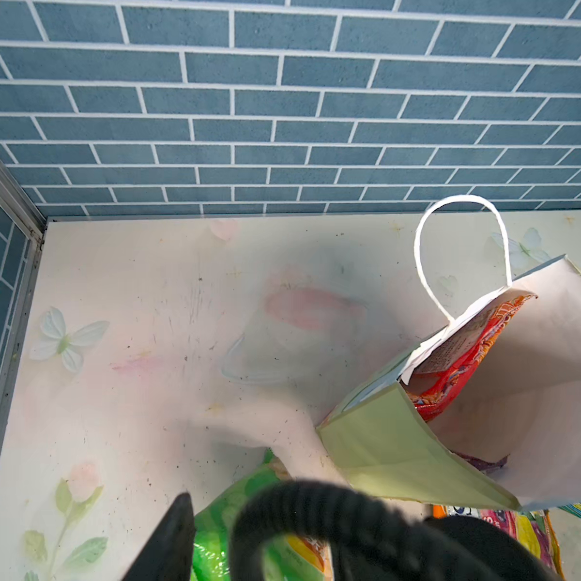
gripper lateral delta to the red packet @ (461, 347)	right 20.7 cm
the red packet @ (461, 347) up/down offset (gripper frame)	down 9.6 cm
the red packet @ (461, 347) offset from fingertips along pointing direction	22.3 cm
